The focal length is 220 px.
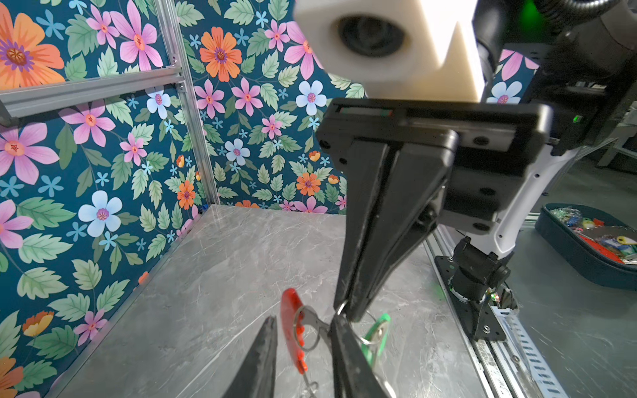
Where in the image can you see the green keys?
(377, 334)

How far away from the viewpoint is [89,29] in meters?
0.415

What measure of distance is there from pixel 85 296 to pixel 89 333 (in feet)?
0.248

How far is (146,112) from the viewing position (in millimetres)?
558

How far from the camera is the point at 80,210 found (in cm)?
42.5

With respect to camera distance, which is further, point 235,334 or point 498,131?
point 235,334

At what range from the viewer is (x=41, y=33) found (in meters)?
0.348

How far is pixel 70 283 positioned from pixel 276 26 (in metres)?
0.685

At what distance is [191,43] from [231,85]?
5.40 inches

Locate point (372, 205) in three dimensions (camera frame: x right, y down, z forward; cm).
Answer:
(3.2, 0.2, 10.7)

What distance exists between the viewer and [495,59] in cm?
13.7

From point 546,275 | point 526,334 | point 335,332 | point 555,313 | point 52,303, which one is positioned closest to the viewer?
point 335,332

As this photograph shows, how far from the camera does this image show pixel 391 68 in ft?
0.210

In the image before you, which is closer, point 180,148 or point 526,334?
point 526,334

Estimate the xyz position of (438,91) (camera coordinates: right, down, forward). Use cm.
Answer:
(6.0, -4.6, 10.0)

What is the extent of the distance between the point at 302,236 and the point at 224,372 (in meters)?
0.361

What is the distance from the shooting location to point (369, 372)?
0.211 feet

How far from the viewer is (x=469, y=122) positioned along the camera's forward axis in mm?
101
